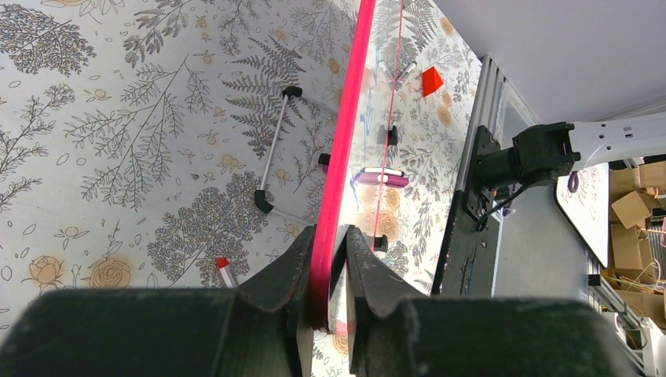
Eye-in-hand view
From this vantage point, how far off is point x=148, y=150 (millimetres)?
That's 294 mm.
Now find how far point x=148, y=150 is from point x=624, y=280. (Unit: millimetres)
~3906 mm
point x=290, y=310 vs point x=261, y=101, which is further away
The more distant is point x=261, y=101.
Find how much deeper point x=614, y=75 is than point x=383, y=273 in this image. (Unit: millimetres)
by 618 mm
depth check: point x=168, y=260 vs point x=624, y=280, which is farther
I'd go with point x=624, y=280.
